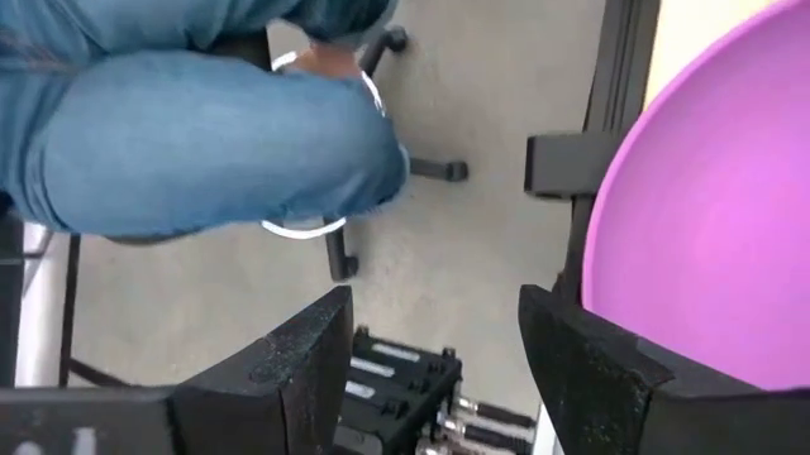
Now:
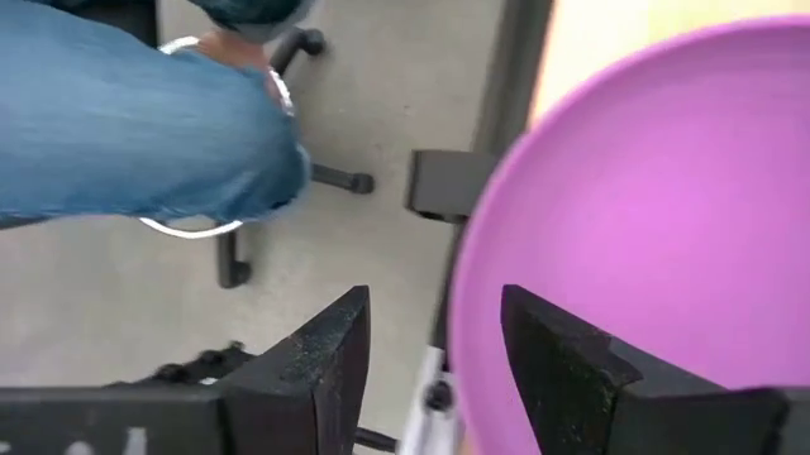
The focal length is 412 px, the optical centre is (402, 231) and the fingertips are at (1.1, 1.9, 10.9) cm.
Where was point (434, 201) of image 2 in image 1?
[551, 183]
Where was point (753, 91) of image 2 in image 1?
out of view
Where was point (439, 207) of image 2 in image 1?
[557, 188]
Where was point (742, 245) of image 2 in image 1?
out of view
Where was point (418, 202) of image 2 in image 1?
[535, 186]
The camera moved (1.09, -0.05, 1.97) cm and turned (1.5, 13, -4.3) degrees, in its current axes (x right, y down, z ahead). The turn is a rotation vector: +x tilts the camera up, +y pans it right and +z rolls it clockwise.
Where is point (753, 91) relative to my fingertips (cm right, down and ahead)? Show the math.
Match in image 1: out of view, so can't triangulate
Depth by eye ≈ 13.2 cm
Right of the camera ≈ 11.4 cm
Down from the camera ≈ -4.5 cm
From the fingertips = (right, down, depth) − fingertips = (11.4, -4.5, 13.2) − (1.1, 1.9, 10.9) = (10.3, -6.4, 2.3) cm
Between the fingers? no
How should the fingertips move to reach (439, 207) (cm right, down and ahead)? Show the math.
Match in image 1: (557, 188)
Lens distortion: small
Without the rotation = (557, 188) rotated by (-1.5, -13, 4.3) degrees = (459, 209)
Shift in x = 459 − 439 = 20 px
Pixels from centre = 459 − 402 = 57 px
Depth = (focal length × move right − pixels from centre × move ahead) / shift = (412 × 1.09 − 57 × 1.97) / 20 = (449.08 − 112.29) / 20 = 336.79 / 20 = 16.8 cm
Right of the camera = (x − centre x) × depth / focal length = (439 − 402) × 16.8 / 412 = 1.5 cm
Down from the camera = (y − centre y) × depth / focal length = (207 − 231) × 16.8 / 412 = -1.0 cm
From the fingertips = (right, down, depth) − fingertips = (1.5, -1.0, 16.8) − (1.1, 1.9, 10.9) = (0.4, -2.9, 5.9) cm
Between the fingers? no
